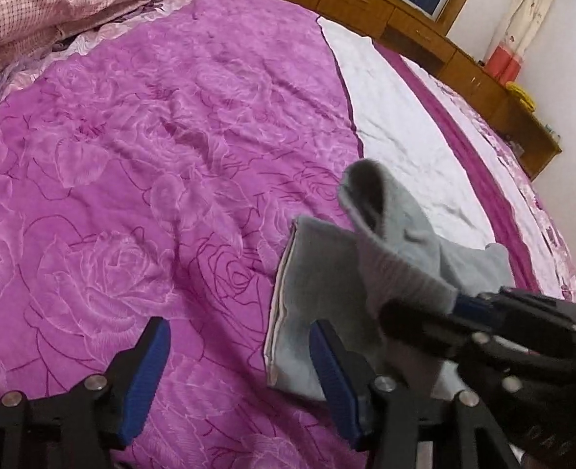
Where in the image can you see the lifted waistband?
[378,206]

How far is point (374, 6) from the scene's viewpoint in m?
1.669

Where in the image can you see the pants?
(314,284)

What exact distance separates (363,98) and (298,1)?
1.824 metres

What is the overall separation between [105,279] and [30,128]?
16.6 centimetres

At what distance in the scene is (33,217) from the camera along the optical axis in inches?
5.43

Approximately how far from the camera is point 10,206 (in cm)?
13.2

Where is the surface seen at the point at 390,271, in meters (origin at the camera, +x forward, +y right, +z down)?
(0.134, 0.048, 0.017)

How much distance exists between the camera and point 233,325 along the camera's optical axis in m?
0.154

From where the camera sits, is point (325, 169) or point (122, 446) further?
point (325, 169)

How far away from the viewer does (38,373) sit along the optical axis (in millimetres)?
89

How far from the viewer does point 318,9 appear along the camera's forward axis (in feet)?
5.631

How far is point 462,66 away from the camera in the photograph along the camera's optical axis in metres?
1.863

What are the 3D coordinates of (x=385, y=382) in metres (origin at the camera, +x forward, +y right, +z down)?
(0.077, 0.030, 0.042)

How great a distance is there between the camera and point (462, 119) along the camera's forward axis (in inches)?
35.33

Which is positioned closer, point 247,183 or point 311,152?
point 247,183

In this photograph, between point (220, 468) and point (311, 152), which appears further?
point (311, 152)

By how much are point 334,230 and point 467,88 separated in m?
2.585

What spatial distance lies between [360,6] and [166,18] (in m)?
1.899
